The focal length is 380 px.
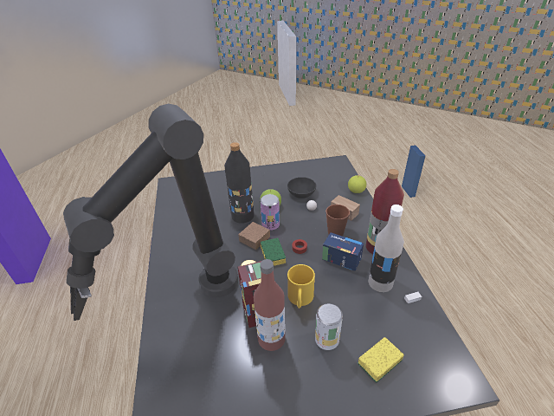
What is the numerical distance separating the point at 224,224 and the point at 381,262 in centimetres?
61.0

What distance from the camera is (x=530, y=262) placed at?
230.8cm

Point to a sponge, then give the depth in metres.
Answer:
(273, 251), 1.263 metres

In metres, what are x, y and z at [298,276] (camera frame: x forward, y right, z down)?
(1.157, 0.065, 0.211)

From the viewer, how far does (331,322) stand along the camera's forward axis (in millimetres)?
938

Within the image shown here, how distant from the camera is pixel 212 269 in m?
1.08

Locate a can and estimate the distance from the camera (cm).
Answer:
(270, 211), 132.7 cm

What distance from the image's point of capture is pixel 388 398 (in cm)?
91.1

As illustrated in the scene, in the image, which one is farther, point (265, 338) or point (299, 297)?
point (299, 297)

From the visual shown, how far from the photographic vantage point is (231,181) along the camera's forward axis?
1308 mm

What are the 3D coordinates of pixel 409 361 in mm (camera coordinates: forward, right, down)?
(981, 343, 399)

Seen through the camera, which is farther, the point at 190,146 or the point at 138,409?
the point at 138,409

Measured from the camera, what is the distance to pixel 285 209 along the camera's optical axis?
4.855 ft

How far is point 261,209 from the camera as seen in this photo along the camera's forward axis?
4.397 ft

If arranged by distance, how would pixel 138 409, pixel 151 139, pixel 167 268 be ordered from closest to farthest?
1. pixel 151 139
2. pixel 138 409
3. pixel 167 268

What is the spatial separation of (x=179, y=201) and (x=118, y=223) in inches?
54.65

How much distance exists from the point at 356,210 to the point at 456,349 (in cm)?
57.8

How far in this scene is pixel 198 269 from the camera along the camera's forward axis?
1.25 m

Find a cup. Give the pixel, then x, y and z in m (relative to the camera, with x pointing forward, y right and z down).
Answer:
(337, 223), at (1.291, 0.206, 0.052)

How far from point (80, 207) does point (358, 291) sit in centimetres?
80.6

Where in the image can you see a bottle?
(269, 309)
